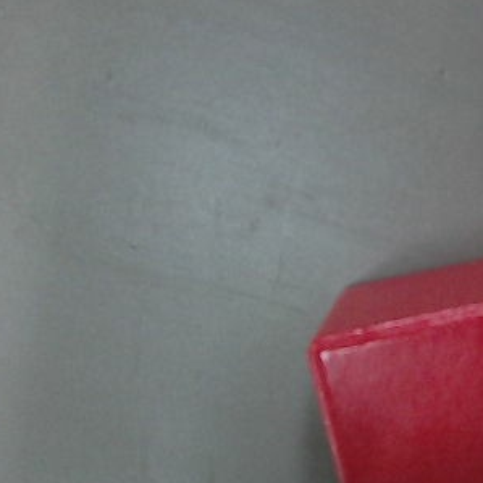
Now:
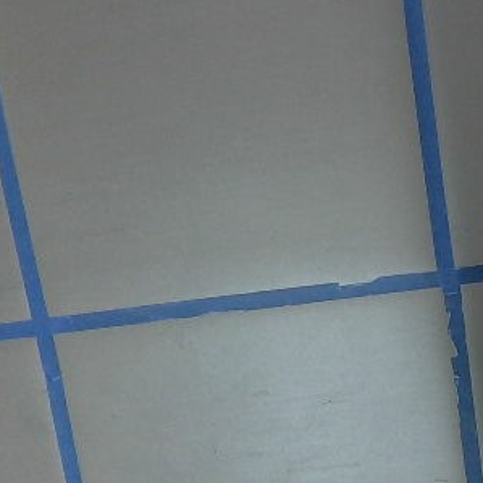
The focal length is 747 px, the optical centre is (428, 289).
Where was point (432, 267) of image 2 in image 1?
out of view
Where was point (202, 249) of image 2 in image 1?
out of view
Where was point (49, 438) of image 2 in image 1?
out of view
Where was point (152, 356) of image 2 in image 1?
out of view
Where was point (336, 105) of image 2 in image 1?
out of view
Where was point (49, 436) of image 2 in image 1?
out of view
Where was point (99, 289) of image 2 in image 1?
out of view
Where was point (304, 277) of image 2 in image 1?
out of view
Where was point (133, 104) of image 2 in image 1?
out of view
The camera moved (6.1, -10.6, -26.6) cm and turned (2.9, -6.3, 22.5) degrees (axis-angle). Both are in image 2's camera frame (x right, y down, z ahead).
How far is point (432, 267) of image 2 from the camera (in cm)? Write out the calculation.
Match in image 1: out of view, so can't triangulate
Depth: about 42.4 cm
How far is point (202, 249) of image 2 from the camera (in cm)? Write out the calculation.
Match in image 1: out of view, so can't triangulate
Depth: about 42.7 cm
